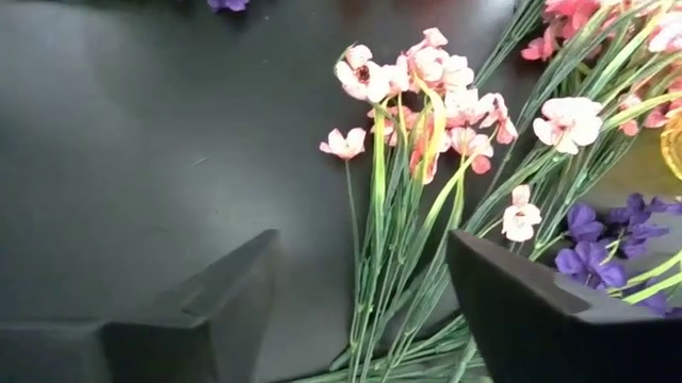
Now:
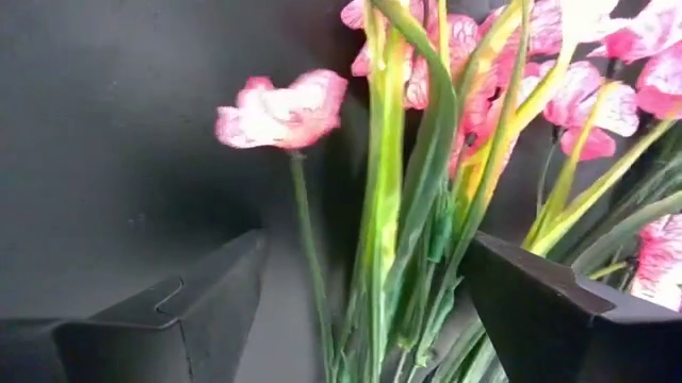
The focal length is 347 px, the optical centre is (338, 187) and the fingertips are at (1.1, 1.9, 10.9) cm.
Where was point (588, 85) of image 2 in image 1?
[472, 136]
